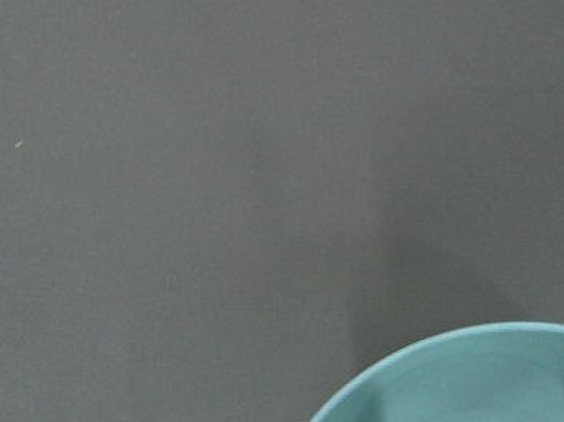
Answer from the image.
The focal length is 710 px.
Query: Taking 30cm as the threshold, is point (403, 271) beyond it from the camera? Answer yes or no.
Result: no
Query: camera to point (25, 349) distance pls
Result: Roughly 21.6cm from the viewpoint.
Query: How distant is point (427, 239) from point (403, 271)?
Result: Estimated: 1.2cm.
Query: What's the camera depth reading for point (499, 131)?
Result: Approximately 20.1cm.
